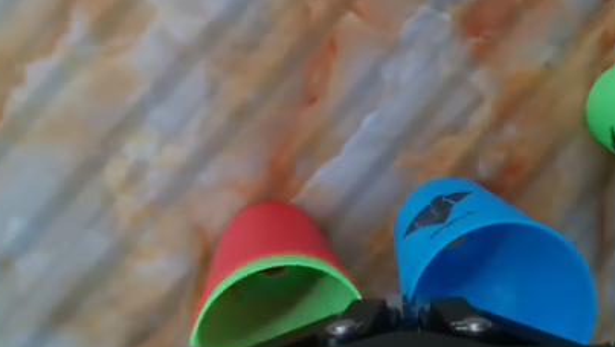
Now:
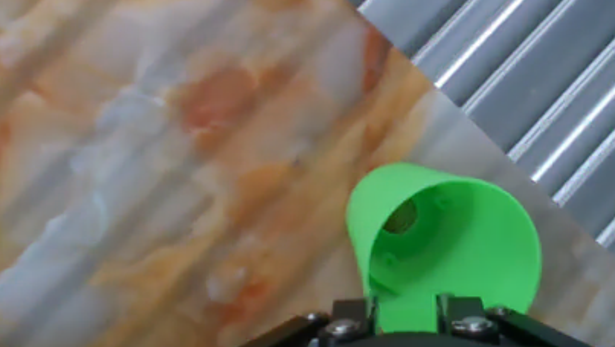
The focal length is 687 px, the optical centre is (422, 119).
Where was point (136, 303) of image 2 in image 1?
[427, 181]
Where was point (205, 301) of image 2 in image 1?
[476, 178]
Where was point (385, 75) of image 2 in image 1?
out of view
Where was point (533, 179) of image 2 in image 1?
out of view
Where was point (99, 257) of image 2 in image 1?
[401, 146]
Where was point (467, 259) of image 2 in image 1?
out of view
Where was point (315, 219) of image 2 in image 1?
[560, 111]
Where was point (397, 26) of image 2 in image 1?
out of view
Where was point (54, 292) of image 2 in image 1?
[368, 174]
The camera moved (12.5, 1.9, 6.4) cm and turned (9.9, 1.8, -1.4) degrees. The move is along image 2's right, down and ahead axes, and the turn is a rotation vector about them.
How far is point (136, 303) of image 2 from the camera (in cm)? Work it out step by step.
Same point in image 1: (427, 181)
Lens distortion: small
Corrected for the turn = (427, 181) rotated by (-9.9, -1.8, 1.4) degrees = (402, 304)
Shift in x = 402 − 136 = 266 px
Pixels from centre = 402 − 422 = -20 px
Depth = (focal length × move right − pixels from centre × move ahead) ÷ shift = (687 × 12.5 − (-20) × 6.4) ÷ 266 = (8587.5 − (-128)) ÷ 266 = 8715.5 ÷ 266 = 32.8 cm
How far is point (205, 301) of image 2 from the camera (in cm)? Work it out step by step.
Same point in image 1: (476, 178)
Lens distortion: small
Corrected for the turn = (476, 178) rotated by (-9.9, -1.8, 1.4) degrees = (453, 301)
Shift in x = 453 − 205 = 248 px
Pixels from centre = 453 − 422 = 31 px
Depth = (focal length × move right − pixels from centre × move ahead) ÷ shift = (687 × 12.5 − 31 × 6.4) ÷ 248 = (8587.5 − 198.4) ÷ 248 = 8389.1 ÷ 248 = 33.8 cm
